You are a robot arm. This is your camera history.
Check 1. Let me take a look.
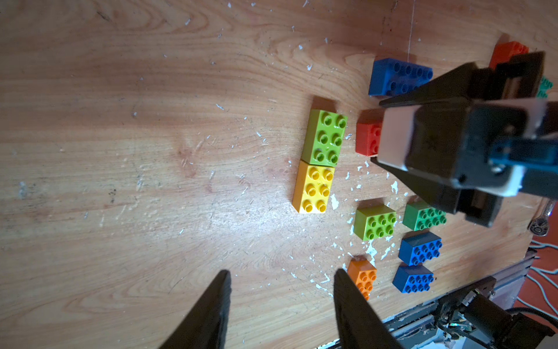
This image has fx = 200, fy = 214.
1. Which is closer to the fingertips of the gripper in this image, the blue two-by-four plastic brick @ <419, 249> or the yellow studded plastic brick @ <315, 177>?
yellow studded plastic brick
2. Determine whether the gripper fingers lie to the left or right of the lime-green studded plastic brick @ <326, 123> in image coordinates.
left
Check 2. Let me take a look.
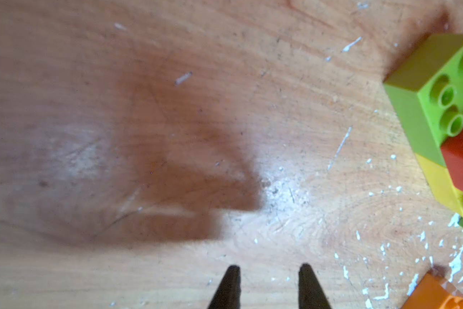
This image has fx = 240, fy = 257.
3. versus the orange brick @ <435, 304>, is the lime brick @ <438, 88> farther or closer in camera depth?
closer
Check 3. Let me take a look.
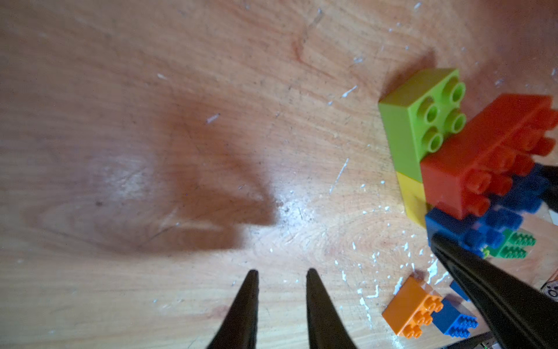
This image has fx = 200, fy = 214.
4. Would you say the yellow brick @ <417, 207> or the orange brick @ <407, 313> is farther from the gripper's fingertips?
orange brick
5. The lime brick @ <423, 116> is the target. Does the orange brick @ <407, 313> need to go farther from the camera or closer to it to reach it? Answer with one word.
closer
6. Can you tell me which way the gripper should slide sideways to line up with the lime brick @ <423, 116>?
right
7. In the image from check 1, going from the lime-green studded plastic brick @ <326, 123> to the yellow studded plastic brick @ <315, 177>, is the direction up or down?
down
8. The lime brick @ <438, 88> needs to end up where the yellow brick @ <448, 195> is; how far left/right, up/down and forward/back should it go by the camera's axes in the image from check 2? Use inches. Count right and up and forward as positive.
+1.4, -1.9, +1.7
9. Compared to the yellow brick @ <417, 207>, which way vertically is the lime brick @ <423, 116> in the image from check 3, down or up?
up
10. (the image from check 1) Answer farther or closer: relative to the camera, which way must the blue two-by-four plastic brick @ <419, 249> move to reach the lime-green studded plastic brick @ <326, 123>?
closer
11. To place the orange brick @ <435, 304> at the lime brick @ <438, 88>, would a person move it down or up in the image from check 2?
up
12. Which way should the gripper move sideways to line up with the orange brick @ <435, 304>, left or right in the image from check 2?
right
